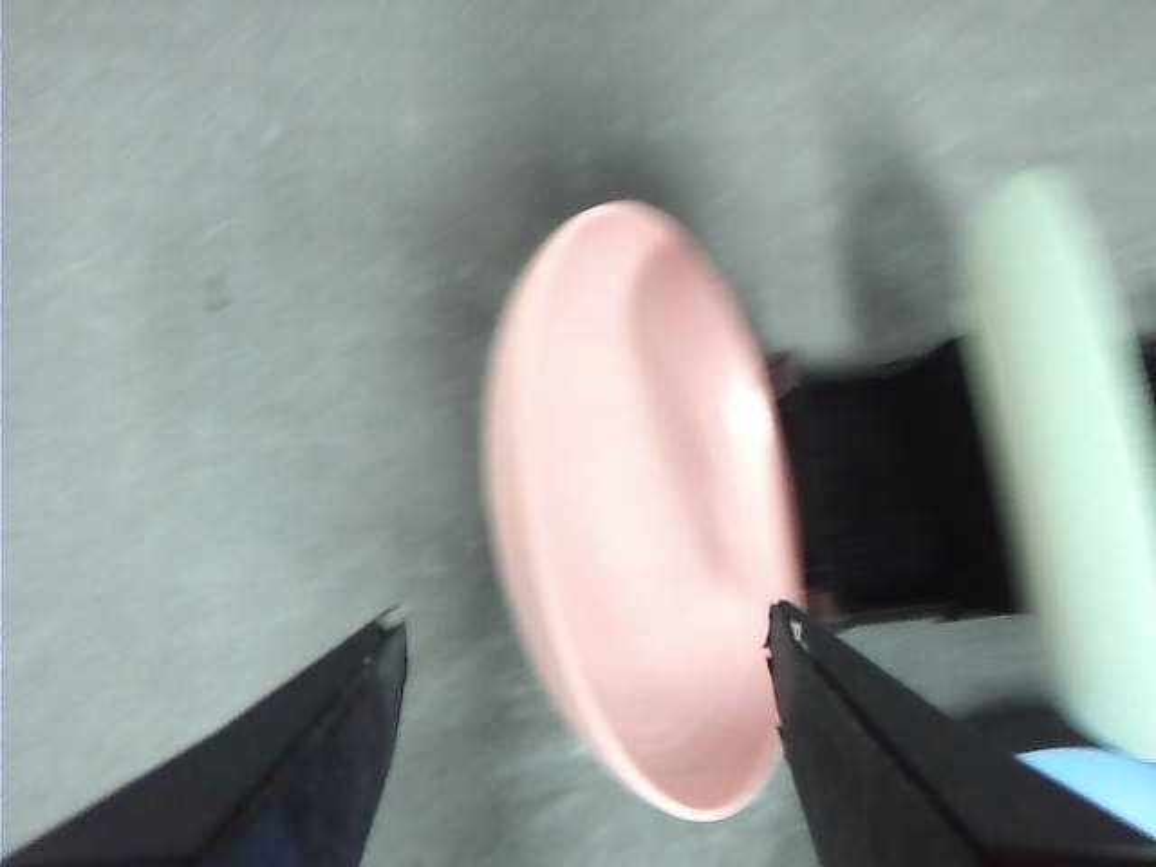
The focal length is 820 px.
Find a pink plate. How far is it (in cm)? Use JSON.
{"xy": [631, 495], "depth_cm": 29.9}
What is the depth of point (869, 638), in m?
0.369
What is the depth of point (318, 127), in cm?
39.4
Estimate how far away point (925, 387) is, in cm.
35.8
